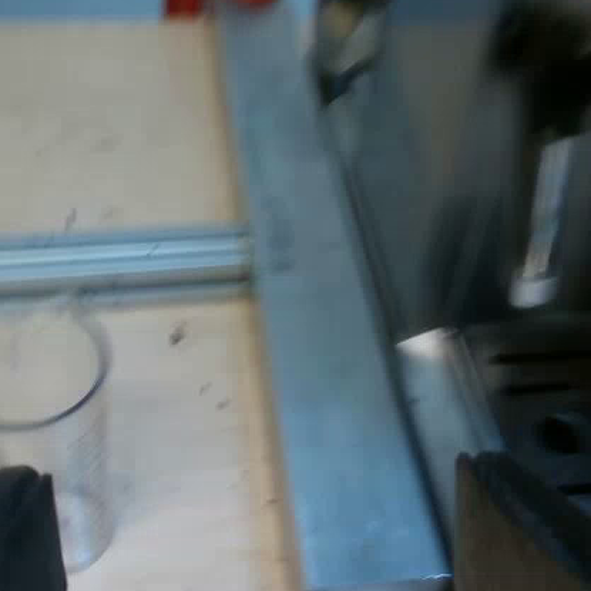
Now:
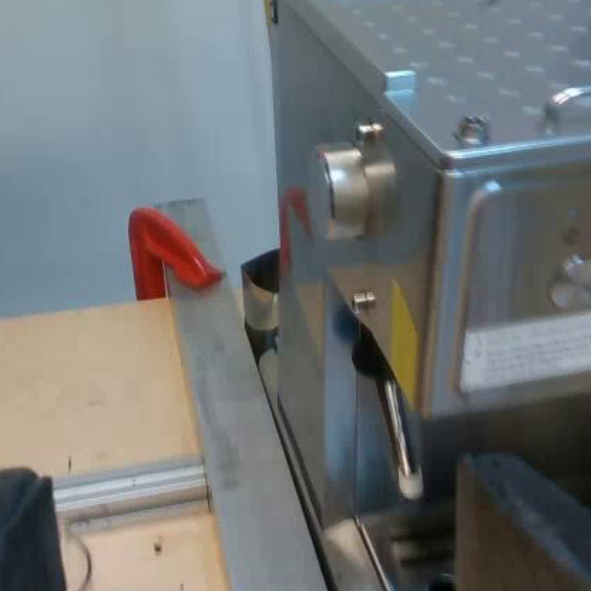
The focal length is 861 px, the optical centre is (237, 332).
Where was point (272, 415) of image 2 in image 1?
[345, 184]
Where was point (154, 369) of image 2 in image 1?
[183, 110]
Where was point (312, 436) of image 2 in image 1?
[406, 216]
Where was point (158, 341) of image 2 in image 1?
[190, 74]
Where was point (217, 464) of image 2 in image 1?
[266, 239]
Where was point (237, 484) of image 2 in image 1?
[289, 268]
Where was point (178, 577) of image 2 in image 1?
[202, 374]
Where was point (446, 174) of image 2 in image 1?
out of view
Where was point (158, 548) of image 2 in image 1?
[178, 337]
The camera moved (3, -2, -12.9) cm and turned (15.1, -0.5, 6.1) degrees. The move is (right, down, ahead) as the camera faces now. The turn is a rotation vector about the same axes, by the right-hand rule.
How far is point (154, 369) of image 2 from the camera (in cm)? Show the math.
Match in image 1: (183, 110)
Lens distortion: small
With the camera's turn undone = (183, 110) rotated by (-15.1, 0.5, -6.1) degrees = (181, 348)
Parallax in x = 181 − 154 = 27 px
Pixels from centre = 181 − 237 = -56 px
Depth = (focal length × move right − pixels from centre × move ahead) ÷ parallax = (861 × 3 − (-56) × (-12.9)) ÷ 27 = (2583 − 722.4) ÷ 27 = 1860.6 ÷ 27 = 68.9 cm
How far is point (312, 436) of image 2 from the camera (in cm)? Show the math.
Match in image 1: (406, 216)
Lens distortion: small
With the camera's turn undone = (406, 216) rotated by (-15.1, 0.5, -6.1) degrees = (412, 426)
Parallax in x = 412 − 312 = 100 px
Pixels from centre = 412 − 237 = 175 px
Depth = (focal length × move right − pixels from centre × move ahead) ÷ parallax = (861 × 3 − 175 × (-12.9)) ÷ 100 = (2583 − (-2257.5)) ÷ 100 = 4840.5 ÷ 100 = 48.4 cm
